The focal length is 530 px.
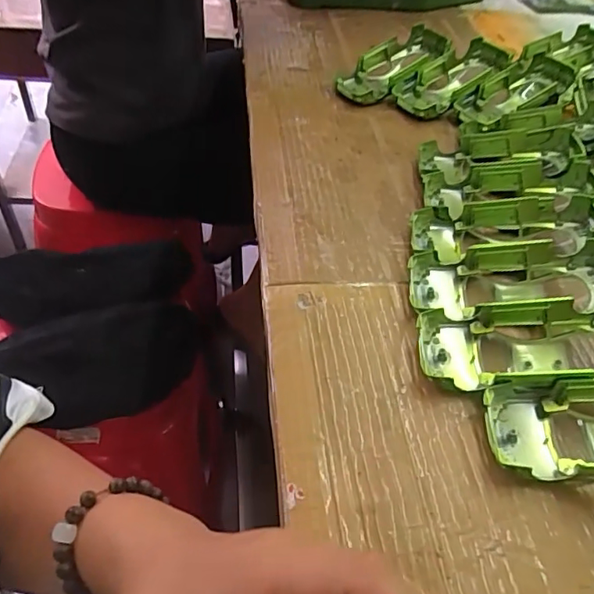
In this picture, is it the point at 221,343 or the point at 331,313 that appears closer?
the point at 331,313

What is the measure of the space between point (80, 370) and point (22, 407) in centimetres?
27.3

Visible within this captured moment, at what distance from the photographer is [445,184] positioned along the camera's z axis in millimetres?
446

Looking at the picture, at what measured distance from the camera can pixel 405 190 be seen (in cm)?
45.0

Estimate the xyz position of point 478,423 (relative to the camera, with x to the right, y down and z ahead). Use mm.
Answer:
(105, 73, 301)

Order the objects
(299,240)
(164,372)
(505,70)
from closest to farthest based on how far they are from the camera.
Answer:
(299,240), (505,70), (164,372)

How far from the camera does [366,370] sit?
319mm

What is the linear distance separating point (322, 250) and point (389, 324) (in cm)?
8.1

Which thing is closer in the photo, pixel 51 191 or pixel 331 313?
pixel 331 313

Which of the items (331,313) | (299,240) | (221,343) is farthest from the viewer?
(221,343)

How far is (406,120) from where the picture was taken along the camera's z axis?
20.84 inches

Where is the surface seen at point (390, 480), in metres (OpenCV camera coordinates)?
(0.049, 0.096, 0.270)

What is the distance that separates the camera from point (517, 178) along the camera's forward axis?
434mm

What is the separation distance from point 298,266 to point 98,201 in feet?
2.024

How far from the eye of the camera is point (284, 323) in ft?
1.108

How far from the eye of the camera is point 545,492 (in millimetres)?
275

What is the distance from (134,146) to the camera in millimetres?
765

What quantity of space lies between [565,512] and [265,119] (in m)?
0.426

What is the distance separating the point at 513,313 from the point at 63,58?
711mm

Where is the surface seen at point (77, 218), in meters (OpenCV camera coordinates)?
(-0.371, -0.132, 0.897)

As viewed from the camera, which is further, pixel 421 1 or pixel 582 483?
pixel 421 1

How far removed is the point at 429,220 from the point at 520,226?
67mm

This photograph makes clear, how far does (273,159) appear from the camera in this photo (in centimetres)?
48.2
